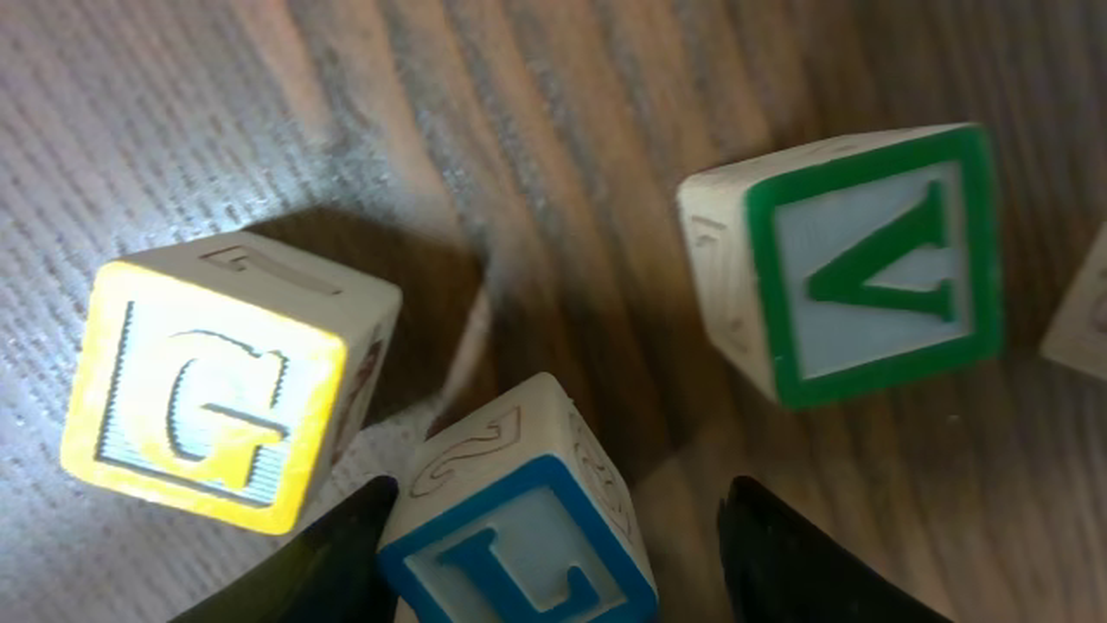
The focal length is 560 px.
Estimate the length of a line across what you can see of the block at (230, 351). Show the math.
Real span ≈ 4.1 cm
Edge pixels: (183, 508), (264, 238)
Span in pixels = sqrt((264 - 183)^2 + (508 - 238)^2) = 282 px
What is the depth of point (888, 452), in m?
0.110
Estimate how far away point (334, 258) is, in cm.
9.5
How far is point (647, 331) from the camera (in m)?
0.101
